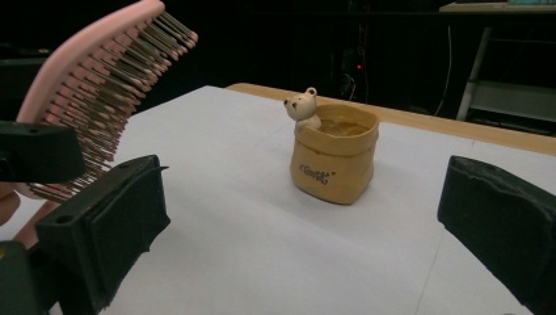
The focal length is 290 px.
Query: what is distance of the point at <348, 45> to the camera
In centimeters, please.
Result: 190.2 cm
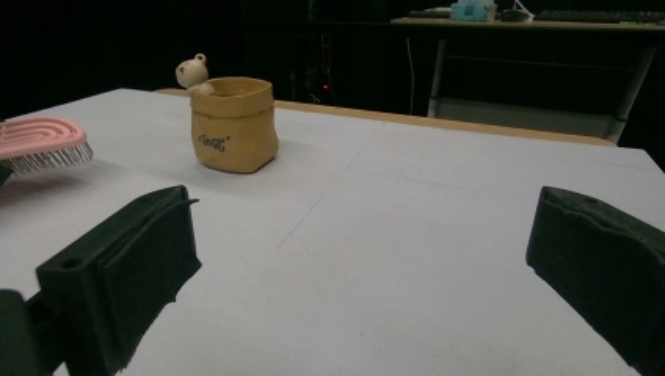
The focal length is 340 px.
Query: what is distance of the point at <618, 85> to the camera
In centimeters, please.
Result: 136.5 cm
